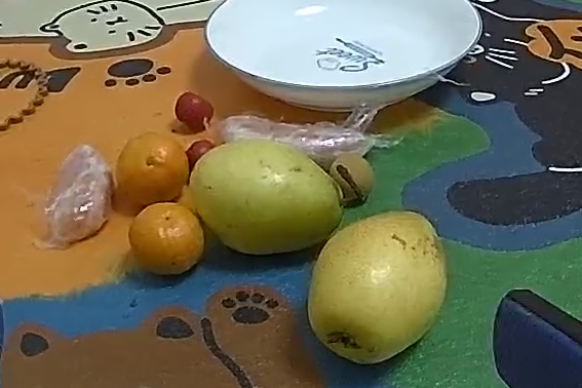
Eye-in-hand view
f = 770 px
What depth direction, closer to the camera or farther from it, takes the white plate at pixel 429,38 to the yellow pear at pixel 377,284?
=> Closer
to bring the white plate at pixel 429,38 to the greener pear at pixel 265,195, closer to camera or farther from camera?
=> Closer
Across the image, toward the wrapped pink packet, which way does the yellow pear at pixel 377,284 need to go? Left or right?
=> Left
